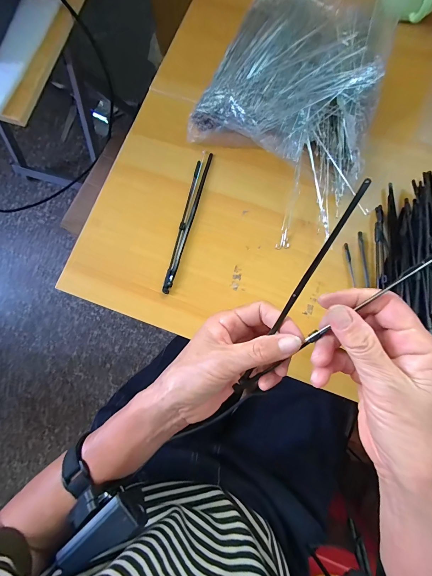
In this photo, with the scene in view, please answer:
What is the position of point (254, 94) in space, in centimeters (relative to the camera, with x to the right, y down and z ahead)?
(4.4, -22.4, 32.3)

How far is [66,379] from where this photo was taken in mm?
823

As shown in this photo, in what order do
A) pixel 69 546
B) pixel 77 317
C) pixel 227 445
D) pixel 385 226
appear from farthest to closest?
1. pixel 77 317
2. pixel 227 445
3. pixel 385 226
4. pixel 69 546

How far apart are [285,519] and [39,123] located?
124.6 centimetres

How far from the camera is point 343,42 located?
32.3cm

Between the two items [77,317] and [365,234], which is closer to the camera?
[365,234]

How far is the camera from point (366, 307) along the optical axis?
194mm

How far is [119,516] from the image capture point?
0.22m

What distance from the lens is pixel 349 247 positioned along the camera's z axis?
33.0cm

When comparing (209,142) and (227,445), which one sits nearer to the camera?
(209,142)

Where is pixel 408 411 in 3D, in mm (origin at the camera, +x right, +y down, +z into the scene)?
(113, 73, 163)

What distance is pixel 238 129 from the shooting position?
0.33 meters

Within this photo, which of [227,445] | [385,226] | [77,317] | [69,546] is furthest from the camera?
[77,317]

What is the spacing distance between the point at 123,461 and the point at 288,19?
501 mm

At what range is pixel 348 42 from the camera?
1.057 ft

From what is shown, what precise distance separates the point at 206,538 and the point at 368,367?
0.23m

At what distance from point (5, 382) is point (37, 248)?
0.42 meters

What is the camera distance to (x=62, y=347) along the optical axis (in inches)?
33.03

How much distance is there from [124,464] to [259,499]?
21.2 cm

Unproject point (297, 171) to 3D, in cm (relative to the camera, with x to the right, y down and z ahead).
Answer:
(9.5, -13.6, 32.5)

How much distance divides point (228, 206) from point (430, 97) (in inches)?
11.95

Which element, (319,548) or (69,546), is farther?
(319,548)

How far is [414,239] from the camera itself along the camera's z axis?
0.30 metres
